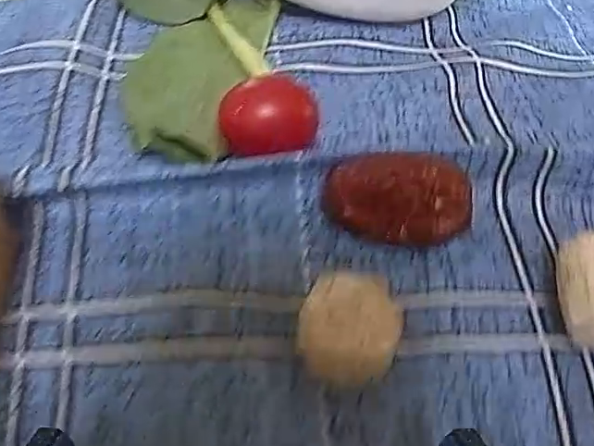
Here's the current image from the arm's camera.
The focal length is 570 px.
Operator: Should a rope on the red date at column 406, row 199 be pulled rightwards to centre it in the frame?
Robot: No
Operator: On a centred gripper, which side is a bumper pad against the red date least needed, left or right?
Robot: Left
